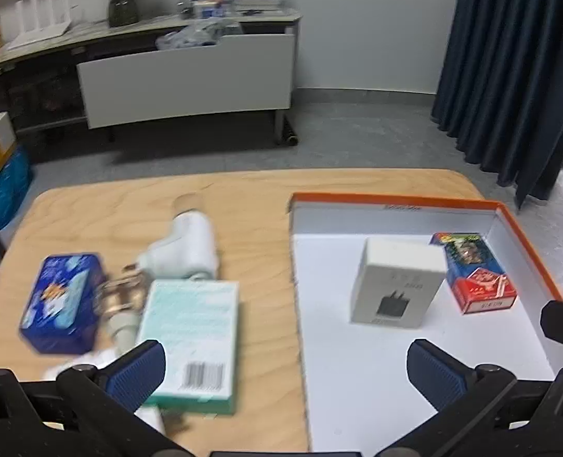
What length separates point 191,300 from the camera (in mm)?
247

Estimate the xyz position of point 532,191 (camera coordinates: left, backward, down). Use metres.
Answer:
(-0.744, -0.979, -0.122)

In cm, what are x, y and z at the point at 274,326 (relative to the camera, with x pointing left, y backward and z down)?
(0.5, -26.7, 6.9)

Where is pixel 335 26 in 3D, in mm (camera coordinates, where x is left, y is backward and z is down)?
(-183, -1224, -711)

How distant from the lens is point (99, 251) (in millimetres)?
321

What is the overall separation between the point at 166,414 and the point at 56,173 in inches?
42.28

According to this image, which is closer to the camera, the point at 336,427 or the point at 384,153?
the point at 336,427

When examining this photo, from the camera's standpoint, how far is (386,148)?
1208mm

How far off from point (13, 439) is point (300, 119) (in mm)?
1349

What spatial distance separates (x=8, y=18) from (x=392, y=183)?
1.330 m

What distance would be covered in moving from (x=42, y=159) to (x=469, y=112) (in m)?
1.413

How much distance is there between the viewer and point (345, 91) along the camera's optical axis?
1.408 meters

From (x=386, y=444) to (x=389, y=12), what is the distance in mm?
1384

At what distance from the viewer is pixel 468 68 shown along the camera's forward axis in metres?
1.105

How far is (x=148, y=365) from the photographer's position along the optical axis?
115mm

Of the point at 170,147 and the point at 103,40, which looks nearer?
the point at 103,40

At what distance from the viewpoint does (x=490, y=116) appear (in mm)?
1046

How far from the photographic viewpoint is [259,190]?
1.295ft

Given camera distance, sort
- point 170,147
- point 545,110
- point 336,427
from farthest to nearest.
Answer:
point 170,147, point 545,110, point 336,427

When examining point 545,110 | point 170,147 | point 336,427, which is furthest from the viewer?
point 170,147

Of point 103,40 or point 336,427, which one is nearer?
point 336,427

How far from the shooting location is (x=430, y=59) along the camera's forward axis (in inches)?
52.60

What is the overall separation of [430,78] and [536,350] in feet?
4.604
